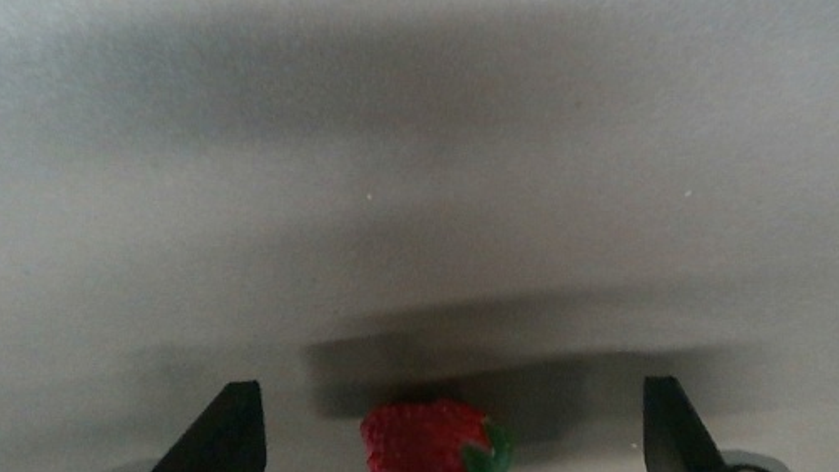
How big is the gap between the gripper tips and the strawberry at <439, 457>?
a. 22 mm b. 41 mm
a.
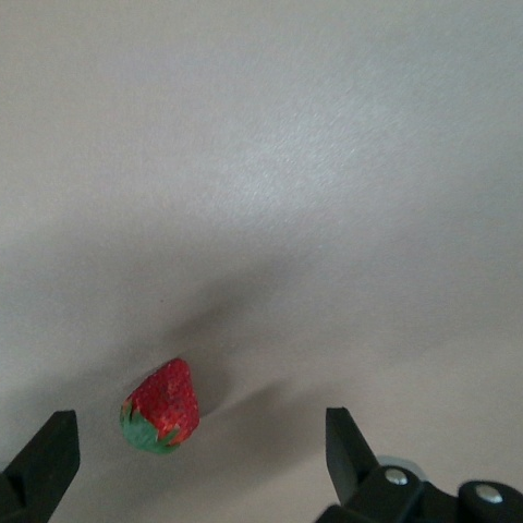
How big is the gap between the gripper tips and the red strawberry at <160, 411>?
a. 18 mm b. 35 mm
a.
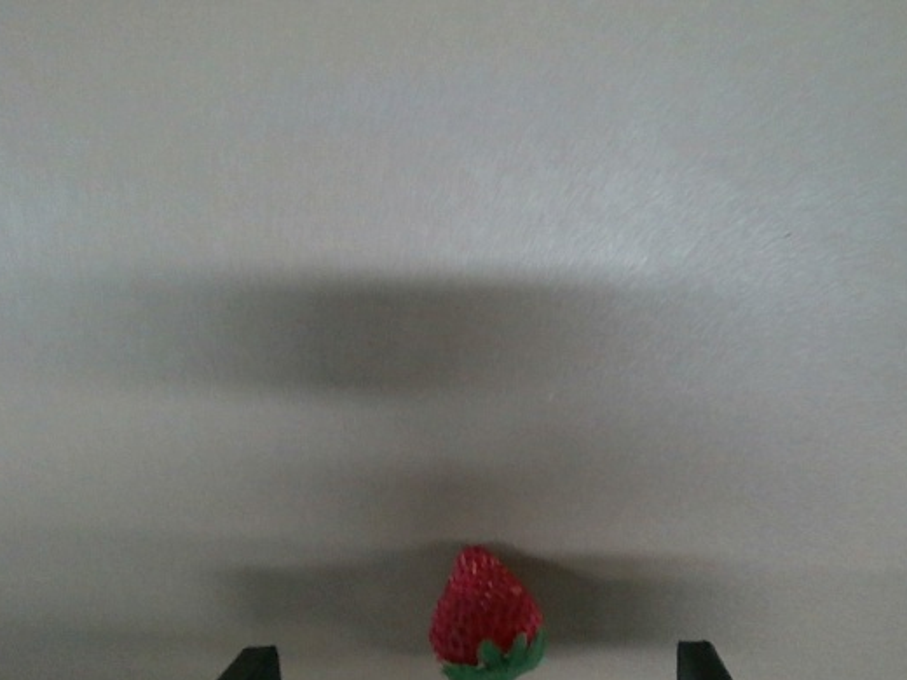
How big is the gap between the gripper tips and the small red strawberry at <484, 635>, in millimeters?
16 mm
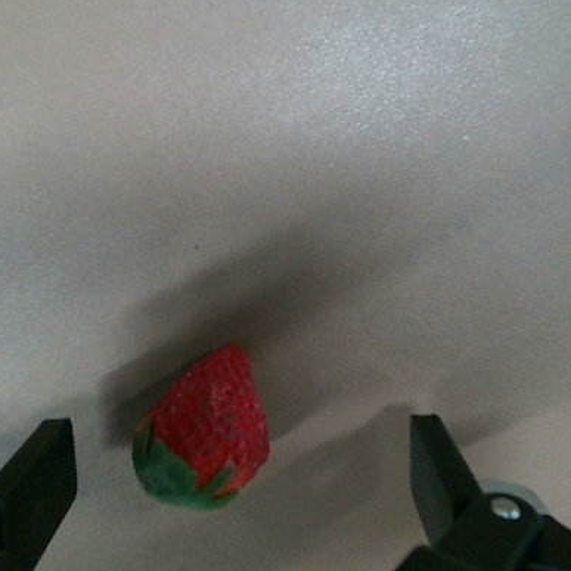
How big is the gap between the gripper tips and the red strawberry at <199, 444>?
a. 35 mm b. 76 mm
a.
